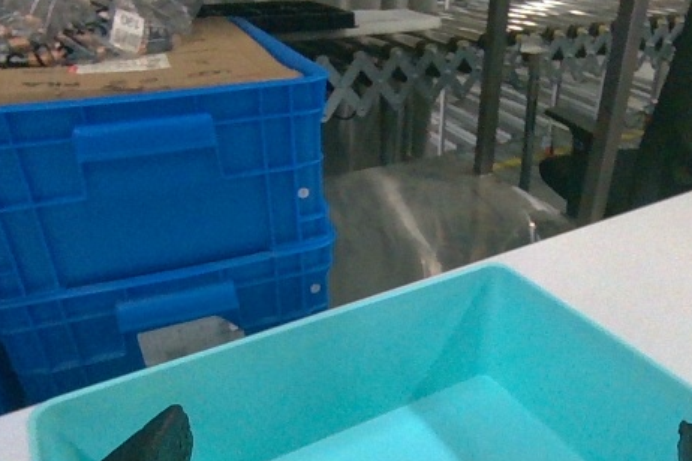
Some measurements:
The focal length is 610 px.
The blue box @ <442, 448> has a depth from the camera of 42.7 centimeters.
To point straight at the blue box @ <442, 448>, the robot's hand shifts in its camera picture down.
